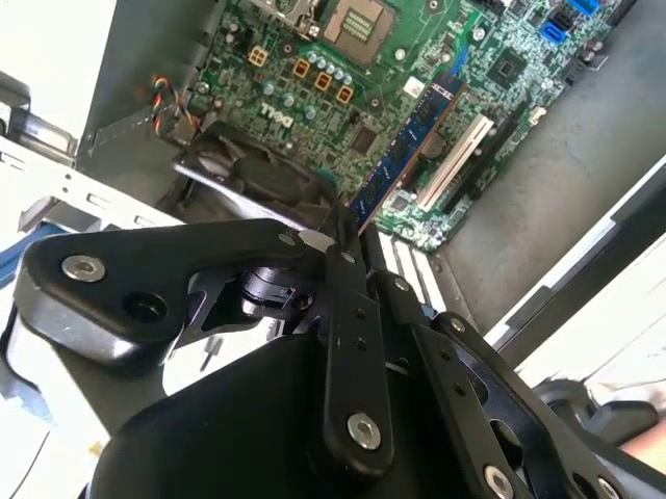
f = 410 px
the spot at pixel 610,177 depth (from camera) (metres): 0.240
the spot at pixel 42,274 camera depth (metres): 0.065
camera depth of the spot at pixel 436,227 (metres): 0.369
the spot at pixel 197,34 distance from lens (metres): 0.285
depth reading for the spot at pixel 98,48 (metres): 0.169
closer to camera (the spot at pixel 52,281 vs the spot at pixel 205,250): spot at pixel 52,281
